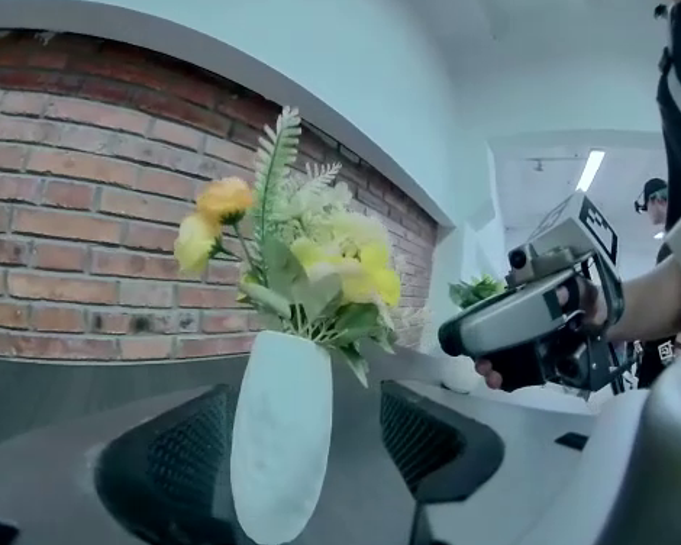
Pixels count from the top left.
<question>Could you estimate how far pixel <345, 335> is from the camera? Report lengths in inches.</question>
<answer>approximately 5.2 inches</answer>
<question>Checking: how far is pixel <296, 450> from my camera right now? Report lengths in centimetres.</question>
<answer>approximately 10.9 centimetres</answer>
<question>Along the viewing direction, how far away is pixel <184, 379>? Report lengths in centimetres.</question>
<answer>approximately 34.4 centimetres</answer>
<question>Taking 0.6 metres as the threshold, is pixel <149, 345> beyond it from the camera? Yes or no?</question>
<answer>no</answer>
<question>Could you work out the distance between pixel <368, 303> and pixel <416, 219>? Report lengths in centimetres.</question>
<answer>approximately 121.7 centimetres</answer>
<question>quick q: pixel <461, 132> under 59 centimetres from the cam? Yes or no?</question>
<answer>no</answer>
